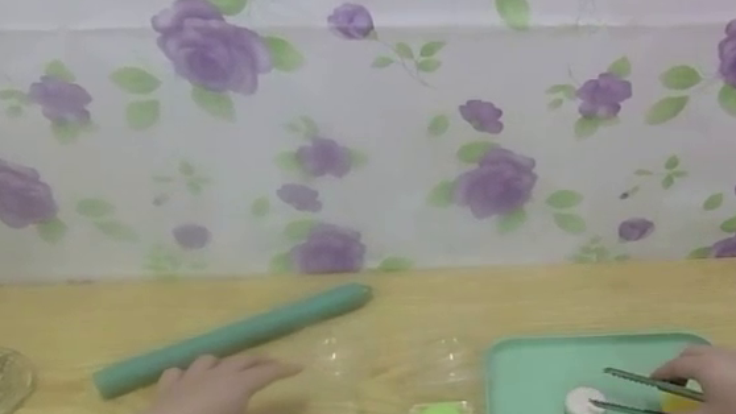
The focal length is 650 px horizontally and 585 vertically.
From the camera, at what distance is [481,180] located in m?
0.636

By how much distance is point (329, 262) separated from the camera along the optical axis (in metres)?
0.716

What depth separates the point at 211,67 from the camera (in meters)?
0.585

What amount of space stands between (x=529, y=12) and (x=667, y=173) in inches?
8.88

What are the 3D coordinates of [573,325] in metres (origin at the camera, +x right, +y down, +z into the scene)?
(0.204, 0.130, 0.618)

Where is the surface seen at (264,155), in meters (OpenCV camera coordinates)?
(-0.092, -0.050, 0.636)

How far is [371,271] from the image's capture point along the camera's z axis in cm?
71.6

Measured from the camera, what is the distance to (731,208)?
2.070 ft

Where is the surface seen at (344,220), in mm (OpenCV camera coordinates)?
(-23, 17, 681)

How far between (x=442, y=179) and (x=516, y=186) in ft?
0.242

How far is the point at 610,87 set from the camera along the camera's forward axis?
1.841 feet

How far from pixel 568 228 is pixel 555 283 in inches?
2.73

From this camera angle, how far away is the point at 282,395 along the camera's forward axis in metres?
0.570

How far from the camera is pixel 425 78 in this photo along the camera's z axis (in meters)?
0.573

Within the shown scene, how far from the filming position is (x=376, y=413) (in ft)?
1.810
